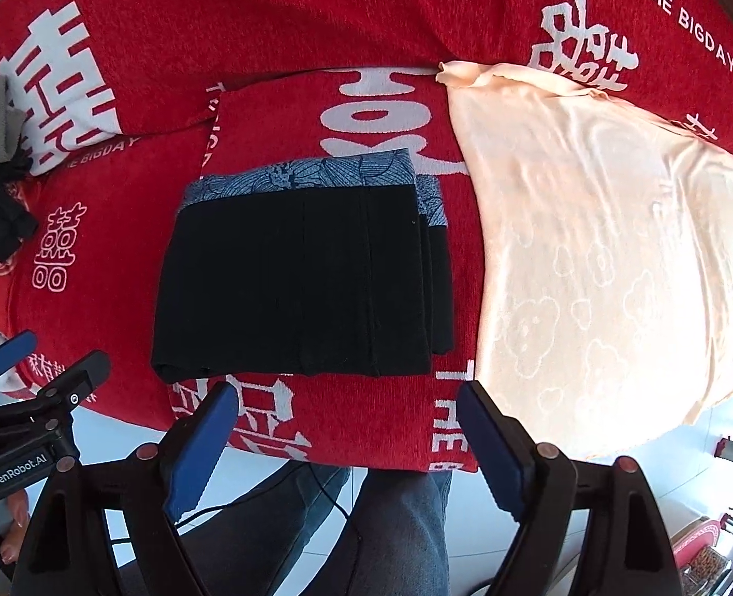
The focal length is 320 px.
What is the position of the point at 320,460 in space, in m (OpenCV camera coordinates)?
(-0.053, 0.196, 0.341)

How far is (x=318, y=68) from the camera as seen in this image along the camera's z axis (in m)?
0.35

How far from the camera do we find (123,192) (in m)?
0.38

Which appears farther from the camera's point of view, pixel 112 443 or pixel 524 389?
pixel 112 443

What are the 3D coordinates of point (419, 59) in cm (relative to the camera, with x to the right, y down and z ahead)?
(7.3, -30.9, 32.1)

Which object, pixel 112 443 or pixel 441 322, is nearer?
pixel 441 322

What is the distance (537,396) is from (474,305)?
114 millimetres

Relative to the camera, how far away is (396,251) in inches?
9.93

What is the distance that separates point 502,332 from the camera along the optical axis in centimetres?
27.7

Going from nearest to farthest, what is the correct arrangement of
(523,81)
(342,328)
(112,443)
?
1. (342,328)
2. (523,81)
3. (112,443)

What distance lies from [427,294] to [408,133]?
0.692 feet

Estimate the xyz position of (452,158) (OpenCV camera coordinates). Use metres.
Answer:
(0.098, -0.156, 0.322)

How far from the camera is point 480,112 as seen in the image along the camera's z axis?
33.2cm

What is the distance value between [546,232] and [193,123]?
0.52 metres

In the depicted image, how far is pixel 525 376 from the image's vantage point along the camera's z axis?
0.27m

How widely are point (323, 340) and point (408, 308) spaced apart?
0.07 m

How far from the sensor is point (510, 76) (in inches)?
11.81

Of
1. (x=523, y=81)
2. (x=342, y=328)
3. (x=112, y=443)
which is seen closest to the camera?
(x=342, y=328)

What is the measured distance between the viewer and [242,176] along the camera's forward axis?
0.27 meters

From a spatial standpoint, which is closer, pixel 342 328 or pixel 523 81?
pixel 342 328

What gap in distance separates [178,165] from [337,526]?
3.166ft

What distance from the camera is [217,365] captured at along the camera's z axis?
0.877 feet

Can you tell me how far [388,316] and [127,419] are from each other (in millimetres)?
459
